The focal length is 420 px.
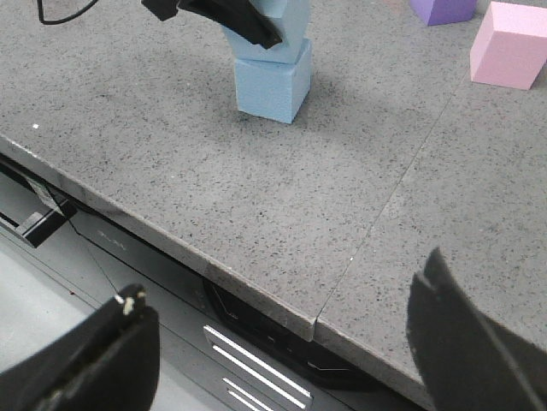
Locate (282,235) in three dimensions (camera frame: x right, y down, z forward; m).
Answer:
(0.010, 0.032, 0.346)

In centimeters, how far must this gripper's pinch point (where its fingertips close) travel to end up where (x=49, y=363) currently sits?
5.9

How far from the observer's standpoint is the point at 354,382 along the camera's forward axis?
404mm

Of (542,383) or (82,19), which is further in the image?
(82,19)

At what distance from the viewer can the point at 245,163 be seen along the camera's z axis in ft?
1.302

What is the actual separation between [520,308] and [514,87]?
0.265 m

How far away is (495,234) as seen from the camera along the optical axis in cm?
34.4

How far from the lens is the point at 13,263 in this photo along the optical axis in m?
1.294

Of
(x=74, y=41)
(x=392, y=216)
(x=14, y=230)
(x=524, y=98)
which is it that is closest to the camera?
(x=392, y=216)

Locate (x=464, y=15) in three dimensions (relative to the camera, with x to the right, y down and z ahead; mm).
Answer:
(246, -228, 539)

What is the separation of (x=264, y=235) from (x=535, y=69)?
1.104 feet

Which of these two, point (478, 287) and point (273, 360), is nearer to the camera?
point (478, 287)

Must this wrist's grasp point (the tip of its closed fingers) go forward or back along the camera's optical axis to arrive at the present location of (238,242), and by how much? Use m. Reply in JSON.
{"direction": "forward", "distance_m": 0.226}

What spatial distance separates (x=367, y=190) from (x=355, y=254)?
68 mm

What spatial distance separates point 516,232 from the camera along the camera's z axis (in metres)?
0.345

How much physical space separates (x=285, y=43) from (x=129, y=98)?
7.55 inches

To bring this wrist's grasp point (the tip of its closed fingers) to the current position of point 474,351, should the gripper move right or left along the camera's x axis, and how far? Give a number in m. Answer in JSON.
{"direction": "right", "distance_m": 0.036}

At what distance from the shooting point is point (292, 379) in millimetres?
511

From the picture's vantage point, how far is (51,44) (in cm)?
52.1

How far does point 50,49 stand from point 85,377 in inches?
21.21

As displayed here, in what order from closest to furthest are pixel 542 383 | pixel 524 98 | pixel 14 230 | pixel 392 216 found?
pixel 542 383 < pixel 392 216 < pixel 524 98 < pixel 14 230

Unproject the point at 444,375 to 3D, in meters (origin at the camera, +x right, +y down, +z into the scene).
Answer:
(0.038, 0.040, 0.094)

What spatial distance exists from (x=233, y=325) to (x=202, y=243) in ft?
0.606

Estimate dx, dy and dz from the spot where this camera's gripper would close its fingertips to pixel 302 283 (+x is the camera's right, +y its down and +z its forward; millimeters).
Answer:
(21, 35, 202)

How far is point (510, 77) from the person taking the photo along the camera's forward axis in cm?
45.3

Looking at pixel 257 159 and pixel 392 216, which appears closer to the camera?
pixel 392 216

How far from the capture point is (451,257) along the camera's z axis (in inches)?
13.07
